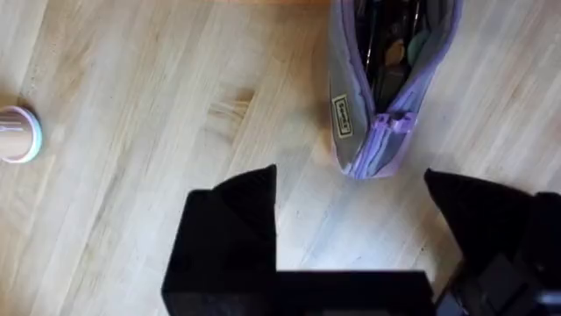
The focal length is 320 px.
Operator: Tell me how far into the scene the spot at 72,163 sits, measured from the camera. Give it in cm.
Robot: Its depth is about 44.7 centimetres.
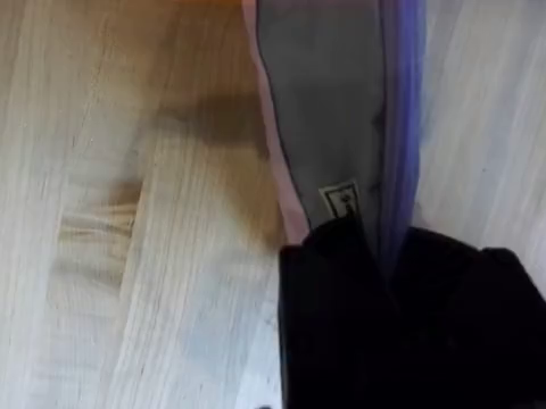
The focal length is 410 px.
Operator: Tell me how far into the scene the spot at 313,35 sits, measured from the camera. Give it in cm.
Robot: Its depth is about 18.1 centimetres.
